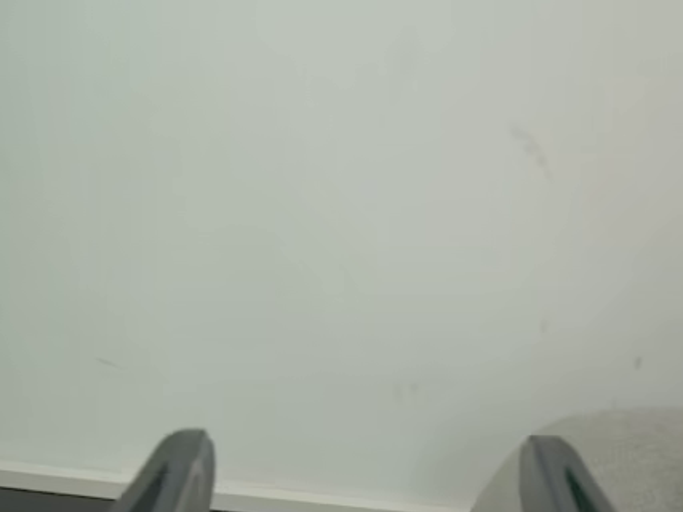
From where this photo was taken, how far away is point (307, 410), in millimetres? 733
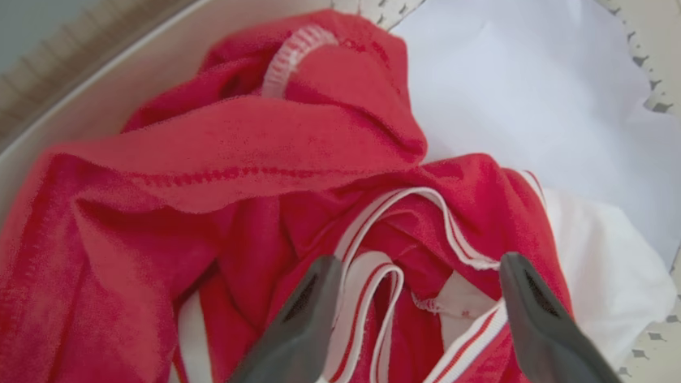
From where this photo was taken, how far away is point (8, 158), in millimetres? 138
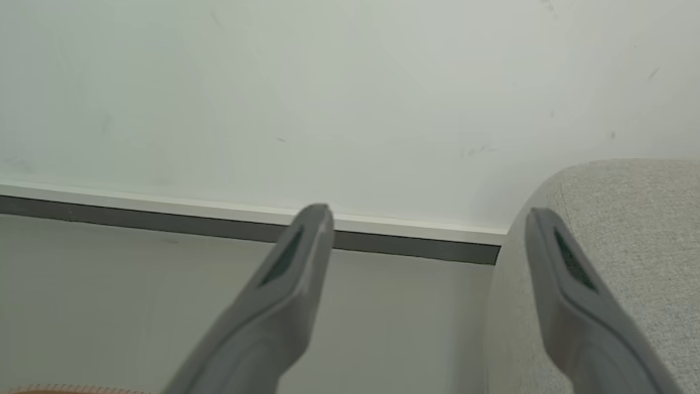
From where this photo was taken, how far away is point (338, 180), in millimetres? 795
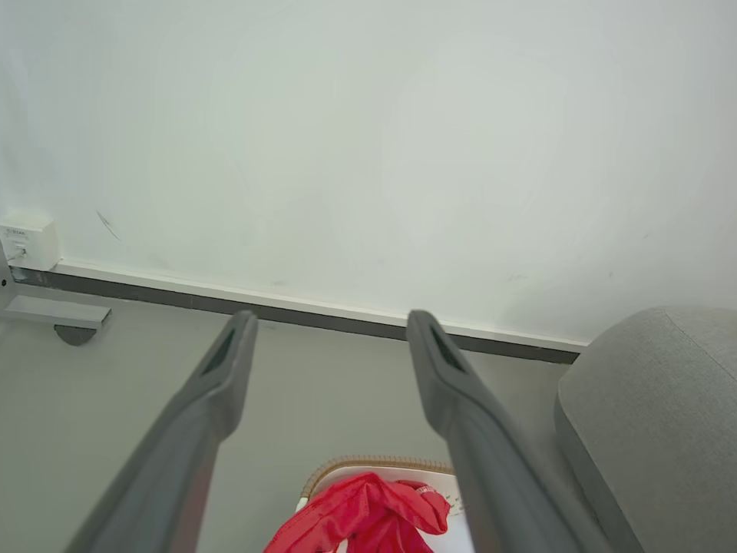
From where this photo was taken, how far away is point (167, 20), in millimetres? 523
